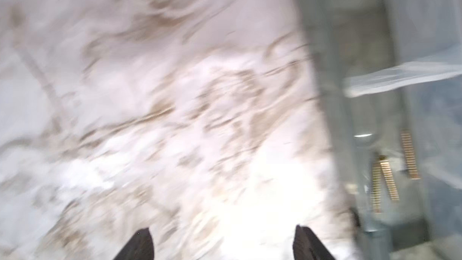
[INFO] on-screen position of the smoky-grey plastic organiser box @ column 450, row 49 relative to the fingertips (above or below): above
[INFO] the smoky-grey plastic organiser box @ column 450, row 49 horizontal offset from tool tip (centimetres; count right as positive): 13
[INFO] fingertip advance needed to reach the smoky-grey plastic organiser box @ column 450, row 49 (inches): 3
